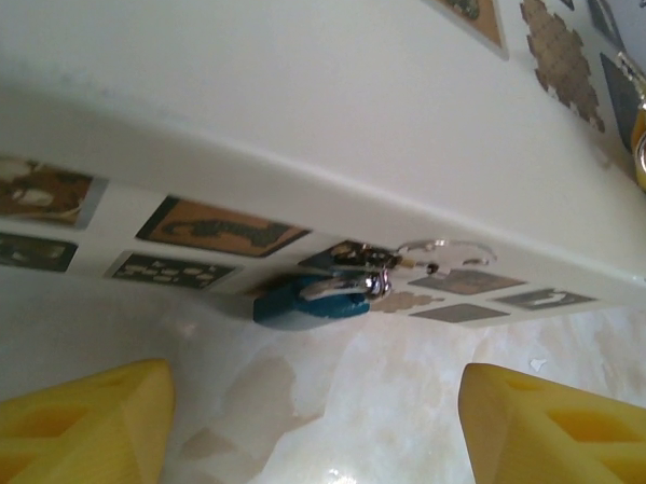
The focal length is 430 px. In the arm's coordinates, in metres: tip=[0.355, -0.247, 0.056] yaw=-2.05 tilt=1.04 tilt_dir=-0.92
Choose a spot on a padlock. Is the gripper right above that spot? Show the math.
Padlock: at (310, 303)
Going straight down, the gripper lands at: (235, 393)
Gap right in the picture ≈ 0.002 m
Gap up in the picture ≈ 0.020 m
Picture right, in the arm's axes = (cos(yaw), sin(yaw)) = (cos(-2.05), sin(-2.05)) = (-0.461, -0.887)
Picture up, in the arm's axes = (-sin(yaw), cos(yaw)) = (0.887, -0.461)
Move = gap right × picture right + gap up × picture up = 0.002 × (-0.461, -0.887) + 0.020 × (0.887, -0.461) = (0.017, -0.011) m
Goal = tip + move = (0.355, -0.247) + (0.017, -0.011) = (0.372, -0.258) m
Distance to move = √(0.017² + (-0.011)²) = 0.02025 m
Lined up (within 0.02 m)? 0.02025 ≥ 0.02, so no
